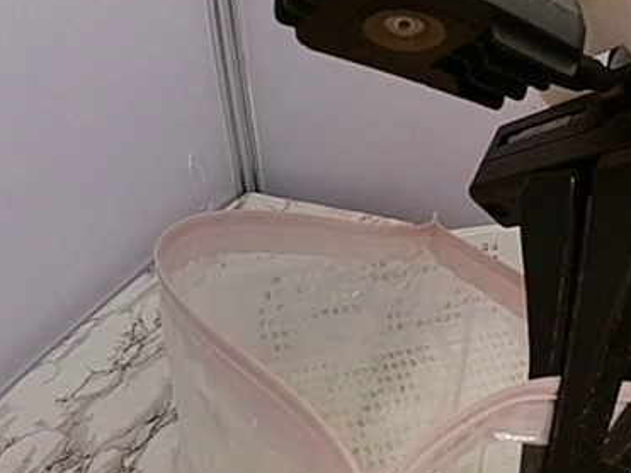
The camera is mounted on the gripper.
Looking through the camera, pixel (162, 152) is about 78.0 cm away.
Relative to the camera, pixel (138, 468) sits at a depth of 47.3 cm.
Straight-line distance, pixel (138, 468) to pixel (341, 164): 53.6 cm.
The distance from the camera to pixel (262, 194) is 90.8 cm.
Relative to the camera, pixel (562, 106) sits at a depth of 14.5 cm.
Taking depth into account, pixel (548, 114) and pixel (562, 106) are 0.5 cm apart.
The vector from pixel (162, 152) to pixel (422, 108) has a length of 35.9 cm.
